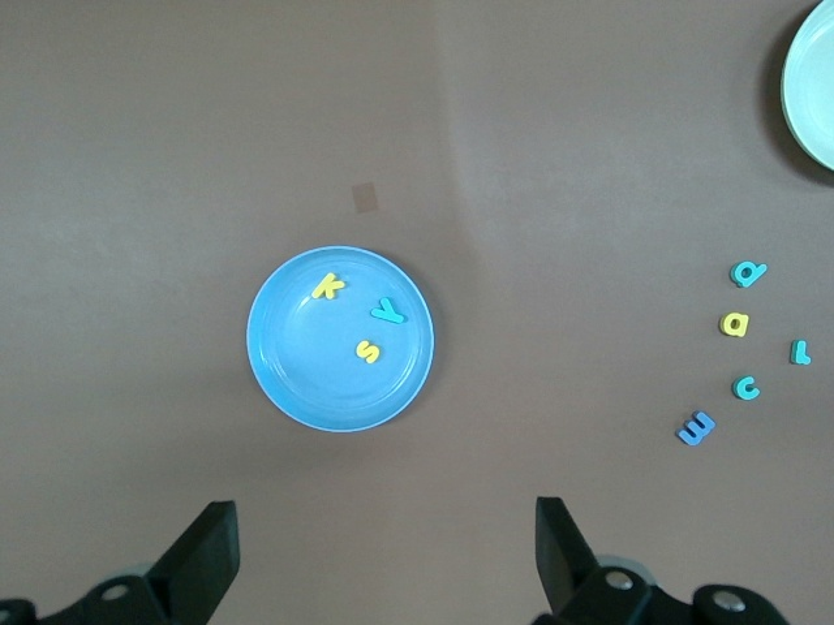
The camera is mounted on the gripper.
the blue plate at (340, 332) width across = 7.7 inches.
